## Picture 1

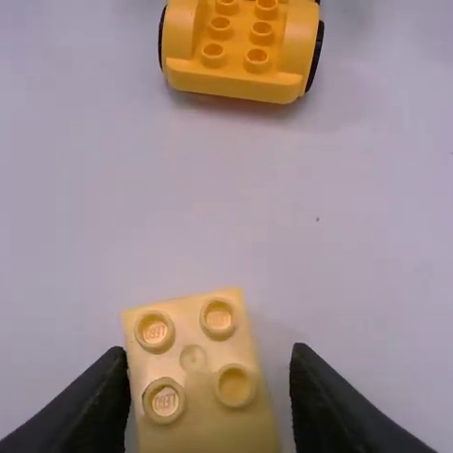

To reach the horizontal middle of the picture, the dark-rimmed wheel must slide left.
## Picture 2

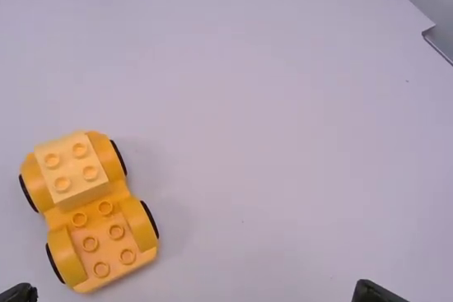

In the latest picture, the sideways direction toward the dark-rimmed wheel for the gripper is left.
